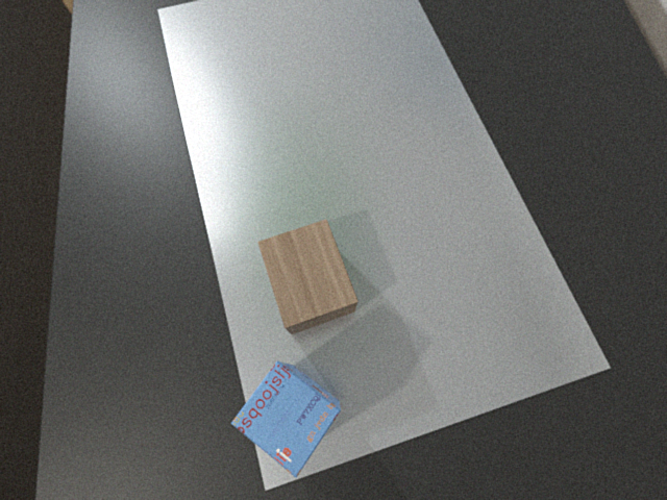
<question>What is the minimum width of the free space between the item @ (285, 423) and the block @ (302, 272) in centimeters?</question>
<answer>2.3</answer>
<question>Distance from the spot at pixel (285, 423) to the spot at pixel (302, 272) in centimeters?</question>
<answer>10.3</answer>
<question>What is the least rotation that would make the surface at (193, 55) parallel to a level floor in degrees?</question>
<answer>0</answer>
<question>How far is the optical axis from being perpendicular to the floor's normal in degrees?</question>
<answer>71</answer>
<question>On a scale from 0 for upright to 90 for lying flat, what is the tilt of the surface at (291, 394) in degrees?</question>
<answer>90</answer>
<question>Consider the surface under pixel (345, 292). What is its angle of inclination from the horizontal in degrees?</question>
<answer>0</answer>
